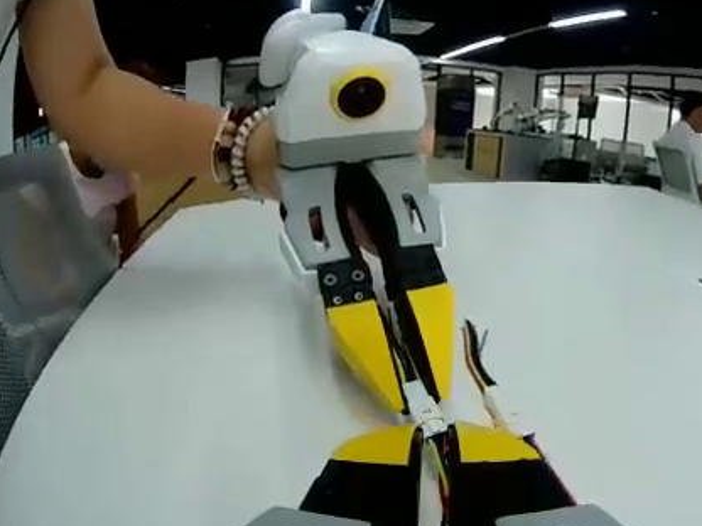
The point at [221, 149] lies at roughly 24 centimetres from the camera.
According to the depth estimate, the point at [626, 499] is 8 centimetres from the camera.
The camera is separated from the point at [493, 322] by 21 centimetres.
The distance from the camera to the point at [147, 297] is 28 centimetres.
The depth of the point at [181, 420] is 15 centimetres.
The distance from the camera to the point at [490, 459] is 8 centimetres.
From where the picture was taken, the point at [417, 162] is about 19 centimetres away.
